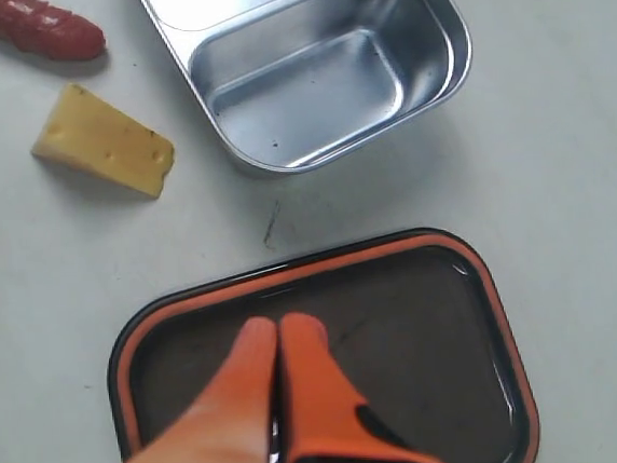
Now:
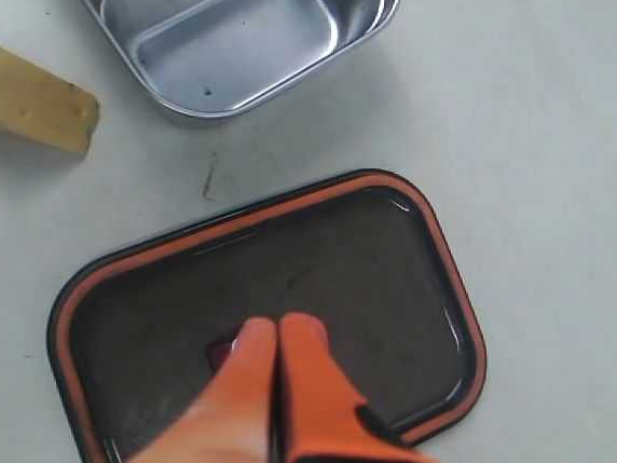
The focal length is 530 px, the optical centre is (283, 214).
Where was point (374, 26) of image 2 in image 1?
[441, 94]
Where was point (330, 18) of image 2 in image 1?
[396, 82]
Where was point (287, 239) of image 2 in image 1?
[342, 291]
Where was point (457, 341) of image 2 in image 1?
[511, 411]
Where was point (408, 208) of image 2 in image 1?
[465, 272]
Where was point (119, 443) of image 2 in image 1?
out of view
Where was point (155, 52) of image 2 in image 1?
[230, 104]
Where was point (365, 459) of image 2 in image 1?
on the gripper
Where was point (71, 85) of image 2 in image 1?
[152, 132]
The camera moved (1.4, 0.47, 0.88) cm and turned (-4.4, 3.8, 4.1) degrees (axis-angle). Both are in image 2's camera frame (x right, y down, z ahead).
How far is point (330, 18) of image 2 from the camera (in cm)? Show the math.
Same point in image 1: (396, 82)
Lens distortion: small
Corrected for the turn = (396, 82) rotated by (4.4, -3.8, -4.1) degrees = (351, 33)
Disparity in x = 351 − 330 = 21 px
Pixels from centre = 351 − 283 = 68 px
Depth = (focal length × move right − pixels from centre × move ahead) / disparity = (530 × 1.4 − 68 × 0.88) / 21 = (742 − 59.84) / 21 = 682.16 / 21 = 32.5 cm
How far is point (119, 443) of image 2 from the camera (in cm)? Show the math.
Same point in image 1: out of view, so can't triangulate
Depth by eye ≈ 26.9 cm
